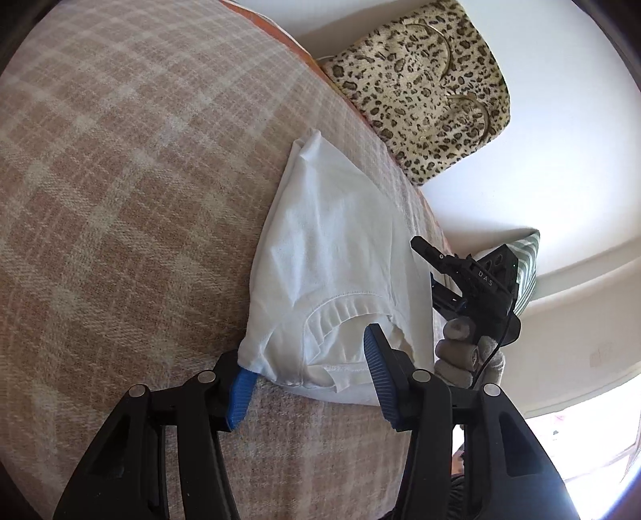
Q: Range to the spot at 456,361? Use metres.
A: The spot at 456,361 lies at roughly 0.230 metres from the camera.
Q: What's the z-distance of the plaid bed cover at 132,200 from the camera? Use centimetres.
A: From where the picture was taken, the plaid bed cover at 132,200 is about 8.7 centimetres away.
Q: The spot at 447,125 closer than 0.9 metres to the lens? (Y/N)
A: Y
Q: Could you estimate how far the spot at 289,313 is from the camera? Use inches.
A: The spot at 289,313 has a depth from the camera of 4.5 inches.
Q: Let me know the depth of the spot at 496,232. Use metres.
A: The distance between the lens and the spot at 496,232 is 0.779 metres.
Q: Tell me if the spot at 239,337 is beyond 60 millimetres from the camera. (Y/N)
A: Y
